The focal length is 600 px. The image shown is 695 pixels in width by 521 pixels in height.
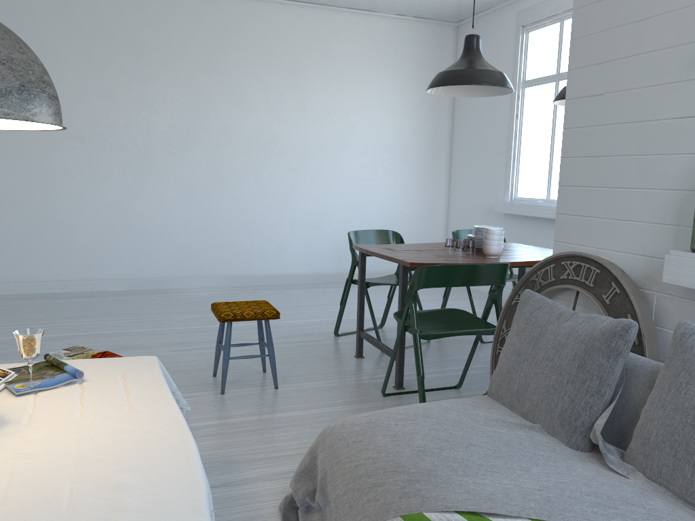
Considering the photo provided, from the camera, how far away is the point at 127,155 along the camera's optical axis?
23.9ft

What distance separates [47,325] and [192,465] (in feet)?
15.8

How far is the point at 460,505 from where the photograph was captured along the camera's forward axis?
1789 millimetres

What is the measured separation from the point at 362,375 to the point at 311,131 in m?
4.44

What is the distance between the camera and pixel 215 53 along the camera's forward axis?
7466 millimetres

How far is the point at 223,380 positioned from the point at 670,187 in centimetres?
288

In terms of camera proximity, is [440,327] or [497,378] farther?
[440,327]

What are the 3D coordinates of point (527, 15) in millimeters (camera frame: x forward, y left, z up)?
(7070, -2109, 3011)

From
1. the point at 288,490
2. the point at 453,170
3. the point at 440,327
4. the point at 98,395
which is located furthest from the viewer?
the point at 453,170

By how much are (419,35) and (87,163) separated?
470cm

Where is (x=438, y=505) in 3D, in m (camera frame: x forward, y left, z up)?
(1.82, -0.27, -0.71)

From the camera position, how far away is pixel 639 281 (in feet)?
8.94

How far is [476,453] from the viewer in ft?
6.83

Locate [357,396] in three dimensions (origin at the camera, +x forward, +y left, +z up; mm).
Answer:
(4092, -67, -851)

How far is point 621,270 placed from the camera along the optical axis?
9.12ft

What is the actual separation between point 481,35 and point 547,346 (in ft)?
21.8

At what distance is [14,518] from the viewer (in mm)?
1321

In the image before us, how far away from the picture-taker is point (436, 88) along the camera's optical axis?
15.5 ft

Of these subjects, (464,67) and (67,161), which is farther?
(67,161)

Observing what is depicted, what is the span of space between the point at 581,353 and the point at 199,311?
4.93 metres

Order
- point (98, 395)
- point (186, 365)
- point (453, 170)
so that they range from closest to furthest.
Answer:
1. point (98, 395)
2. point (186, 365)
3. point (453, 170)

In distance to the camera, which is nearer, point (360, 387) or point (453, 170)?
point (360, 387)

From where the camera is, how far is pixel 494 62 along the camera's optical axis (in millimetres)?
7729
